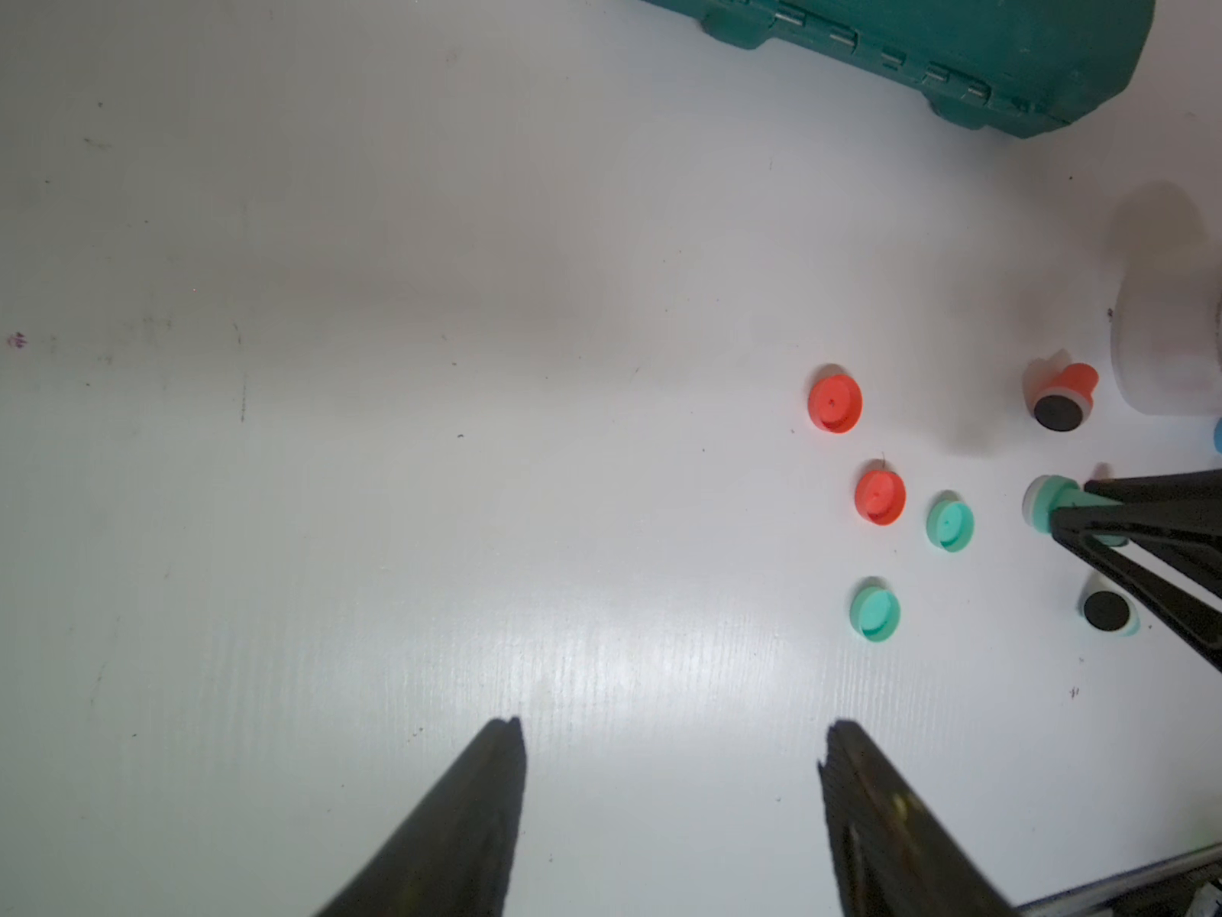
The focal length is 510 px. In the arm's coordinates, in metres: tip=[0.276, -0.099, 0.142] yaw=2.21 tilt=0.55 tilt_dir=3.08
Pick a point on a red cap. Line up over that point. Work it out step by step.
Red cap: pixel (837, 399)
Where the gripper would land: (563, 566)
Error right in the picture ≈ 0.133 m
Error up in the picture ≈ 0.067 m
Picture right, in the arm's axes = (cos(yaw), sin(yaw)) = (cos(2.21), sin(2.21)) = (-0.597, 0.803)
Picture up, in the arm's axes = (-sin(yaw), cos(yaw)) = (-0.803, -0.597)
Move = error right × picture right + error up × picture up = 0.133 × (-0.597, 0.803) + 0.067 × (-0.803, -0.597) = (-0.133, 0.067) m
Goal = tip + move = (0.276, -0.099) + (-0.133, 0.067) = (0.143, -0.032) m
Length of the move = √((-0.133)² + 0.067²) = 0.149 m
Lined up before moving (within 0.02 m)? 0.149 ≥ 0.02, so no
